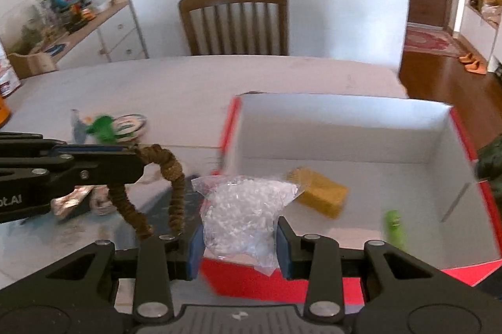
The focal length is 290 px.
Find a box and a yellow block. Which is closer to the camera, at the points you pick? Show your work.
Box: pixel (406, 156), depth ≈ 36.4 cm
Yellow block: pixel (323, 195), depth ≈ 32.5 cm
Depths: 32.5 < 36.4
Closer to the camera: yellow block
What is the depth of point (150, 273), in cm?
7.2
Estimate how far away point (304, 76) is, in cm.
55.5
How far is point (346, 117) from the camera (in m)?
0.345
